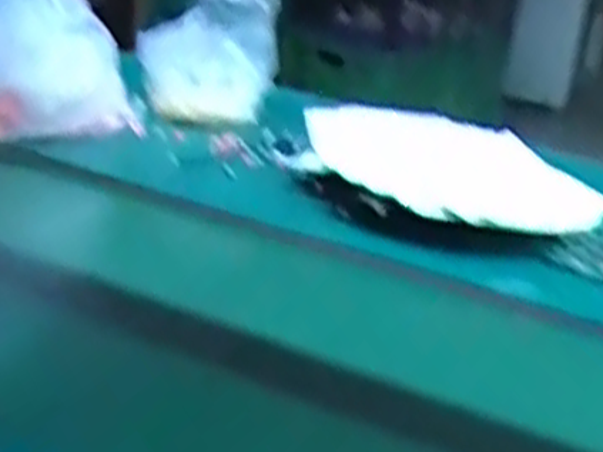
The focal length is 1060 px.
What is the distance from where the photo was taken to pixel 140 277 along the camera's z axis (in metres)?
1.244

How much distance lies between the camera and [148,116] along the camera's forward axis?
127.1 cm

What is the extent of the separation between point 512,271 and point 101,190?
46.4 centimetres

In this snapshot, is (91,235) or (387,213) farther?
(91,235)

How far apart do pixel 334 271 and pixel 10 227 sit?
355 mm

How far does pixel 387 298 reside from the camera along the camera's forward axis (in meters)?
1.124

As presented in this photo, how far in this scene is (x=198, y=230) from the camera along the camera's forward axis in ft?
3.924

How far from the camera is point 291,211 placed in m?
1.108

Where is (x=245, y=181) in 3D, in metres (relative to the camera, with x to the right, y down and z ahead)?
(-0.062, -0.049, 1.173)

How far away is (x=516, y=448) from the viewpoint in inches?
31.10

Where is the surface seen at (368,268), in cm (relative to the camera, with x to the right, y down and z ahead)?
(7.0, 4.5, 111.4)

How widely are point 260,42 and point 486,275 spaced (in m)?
0.467

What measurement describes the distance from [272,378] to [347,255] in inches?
10.68

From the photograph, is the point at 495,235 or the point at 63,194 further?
the point at 63,194

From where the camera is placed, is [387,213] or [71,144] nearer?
[387,213]

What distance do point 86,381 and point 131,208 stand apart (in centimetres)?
30.6

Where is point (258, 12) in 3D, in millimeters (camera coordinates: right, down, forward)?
(-53, -263, 1294)

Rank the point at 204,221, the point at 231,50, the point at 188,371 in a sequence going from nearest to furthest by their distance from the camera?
the point at 188,371
the point at 204,221
the point at 231,50

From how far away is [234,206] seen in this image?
45.35 inches

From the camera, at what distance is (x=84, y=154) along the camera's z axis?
122.6cm

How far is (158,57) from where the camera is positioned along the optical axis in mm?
1280

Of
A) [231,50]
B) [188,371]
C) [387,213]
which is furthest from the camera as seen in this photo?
[231,50]

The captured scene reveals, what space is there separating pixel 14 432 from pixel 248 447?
0.790 ft
